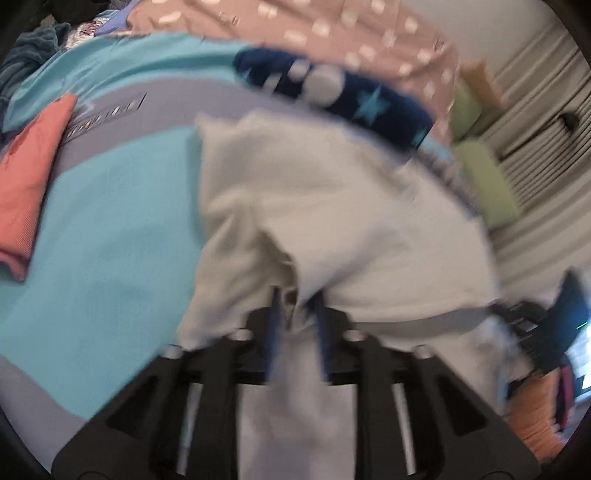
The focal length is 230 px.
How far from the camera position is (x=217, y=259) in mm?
127

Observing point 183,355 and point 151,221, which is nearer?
point 183,355

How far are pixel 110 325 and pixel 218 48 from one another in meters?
0.491

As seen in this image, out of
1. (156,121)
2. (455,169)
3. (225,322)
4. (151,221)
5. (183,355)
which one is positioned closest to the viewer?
(183,355)

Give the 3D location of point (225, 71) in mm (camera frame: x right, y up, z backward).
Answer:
(-127, 292, -319)

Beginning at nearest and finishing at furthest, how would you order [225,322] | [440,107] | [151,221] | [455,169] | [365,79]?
[225,322]
[151,221]
[365,79]
[455,169]
[440,107]

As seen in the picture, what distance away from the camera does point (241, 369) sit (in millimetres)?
65

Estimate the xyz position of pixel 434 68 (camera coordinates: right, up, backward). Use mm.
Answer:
(669, 800, -718)

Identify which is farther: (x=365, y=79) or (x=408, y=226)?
(x=365, y=79)

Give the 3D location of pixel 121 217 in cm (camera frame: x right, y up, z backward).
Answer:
(-13.3, 1.2, -13.5)

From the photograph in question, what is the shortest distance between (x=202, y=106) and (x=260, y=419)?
0.293 m

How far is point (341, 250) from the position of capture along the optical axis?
13.1cm

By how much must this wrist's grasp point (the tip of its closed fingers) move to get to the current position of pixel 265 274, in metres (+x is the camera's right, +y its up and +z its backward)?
(-0.018, 0.011, -0.003)

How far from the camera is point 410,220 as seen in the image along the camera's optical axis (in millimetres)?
234

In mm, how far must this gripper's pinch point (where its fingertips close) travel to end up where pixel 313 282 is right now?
22

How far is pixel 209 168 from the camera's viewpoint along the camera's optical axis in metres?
0.141

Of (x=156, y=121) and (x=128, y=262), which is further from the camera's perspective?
(x=156, y=121)

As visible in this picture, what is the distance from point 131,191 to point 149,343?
0.384 feet

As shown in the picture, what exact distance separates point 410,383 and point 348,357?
2.6 centimetres

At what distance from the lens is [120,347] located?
0.098 metres

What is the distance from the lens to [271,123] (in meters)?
0.192

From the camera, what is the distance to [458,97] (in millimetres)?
833

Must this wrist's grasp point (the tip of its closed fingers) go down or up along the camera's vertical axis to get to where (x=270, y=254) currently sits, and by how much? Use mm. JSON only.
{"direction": "up", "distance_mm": 22}

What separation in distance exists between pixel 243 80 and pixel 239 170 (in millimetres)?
258

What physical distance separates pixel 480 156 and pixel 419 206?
1.176 meters

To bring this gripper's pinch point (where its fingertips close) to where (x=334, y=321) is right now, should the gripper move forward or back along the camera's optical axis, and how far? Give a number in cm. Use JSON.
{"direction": "back", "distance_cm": 4.0}

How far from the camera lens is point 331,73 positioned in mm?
276
